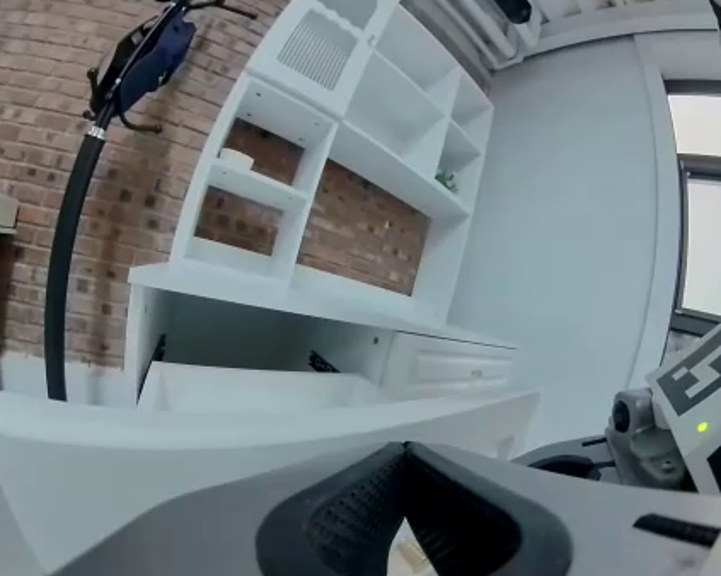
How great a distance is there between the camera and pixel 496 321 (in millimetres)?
1207

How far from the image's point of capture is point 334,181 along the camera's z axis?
1088 mm

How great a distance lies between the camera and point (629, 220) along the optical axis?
0.77 meters

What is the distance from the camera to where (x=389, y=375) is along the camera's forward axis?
47.2cm

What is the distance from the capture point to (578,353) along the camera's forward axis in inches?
33.45

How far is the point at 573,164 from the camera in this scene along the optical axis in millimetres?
1021

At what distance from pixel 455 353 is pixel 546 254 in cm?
90.0

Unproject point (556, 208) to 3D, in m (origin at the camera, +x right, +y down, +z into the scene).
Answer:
(0.967, -0.430, 1.067)

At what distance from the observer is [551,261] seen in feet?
3.42

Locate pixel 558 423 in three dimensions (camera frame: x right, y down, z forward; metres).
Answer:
(0.855, 0.589, 0.835)

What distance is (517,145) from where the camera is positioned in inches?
51.80

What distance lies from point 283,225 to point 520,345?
1147 mm

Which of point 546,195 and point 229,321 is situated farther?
point 546,195

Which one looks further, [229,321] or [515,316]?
[515,316]

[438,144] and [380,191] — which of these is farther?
[380,191]

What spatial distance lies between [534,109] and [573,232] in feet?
3.00

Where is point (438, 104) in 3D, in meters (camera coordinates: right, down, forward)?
(0.319, -0.830, 1.011)

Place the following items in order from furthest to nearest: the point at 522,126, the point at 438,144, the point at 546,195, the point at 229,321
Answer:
the point at 522,126
the point at 546,195
the point at 438,144
the point at 229,321

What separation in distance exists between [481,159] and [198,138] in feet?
3.92

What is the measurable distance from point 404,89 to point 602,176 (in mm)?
1009

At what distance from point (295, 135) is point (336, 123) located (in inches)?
7.54

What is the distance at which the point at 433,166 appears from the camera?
0.98 metres

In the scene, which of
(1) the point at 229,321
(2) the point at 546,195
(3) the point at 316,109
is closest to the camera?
(3) the point at 316,109
